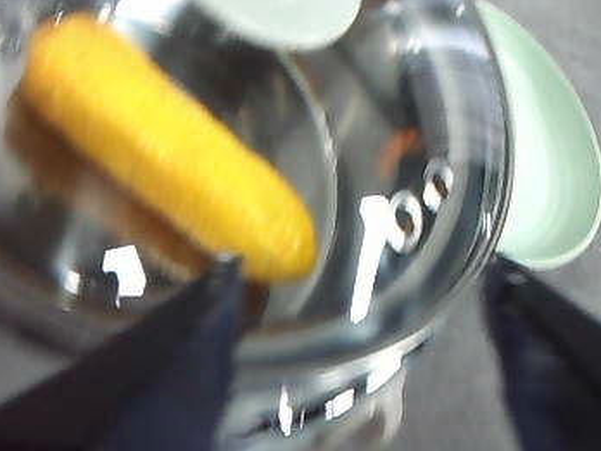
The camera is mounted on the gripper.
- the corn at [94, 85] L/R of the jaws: left
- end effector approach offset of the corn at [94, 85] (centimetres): 15.9
